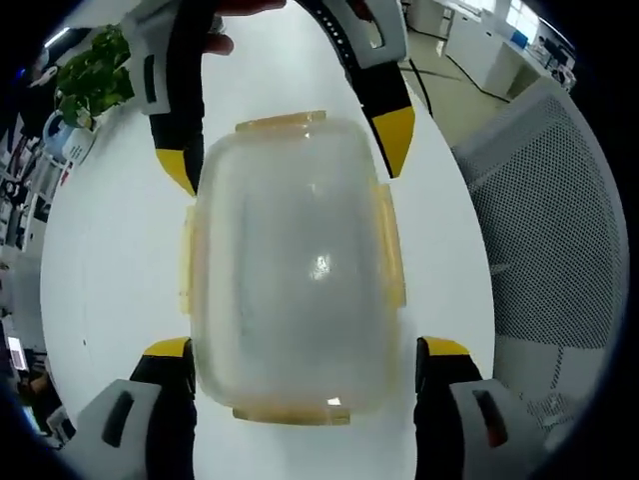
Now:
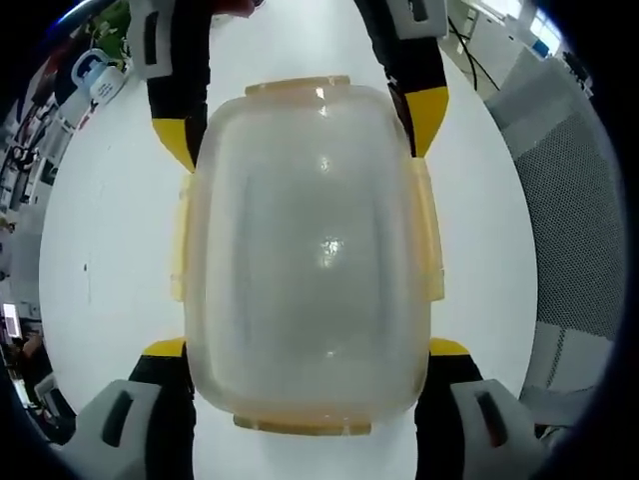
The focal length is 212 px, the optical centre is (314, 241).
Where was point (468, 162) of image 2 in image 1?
[412, 264]
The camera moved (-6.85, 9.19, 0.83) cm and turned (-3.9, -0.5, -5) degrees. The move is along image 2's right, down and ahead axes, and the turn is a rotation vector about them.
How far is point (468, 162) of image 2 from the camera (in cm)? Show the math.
In image 1: (412, 264)
Lens distortion: too large to triangulate
Depth ≈ 15.5 cm
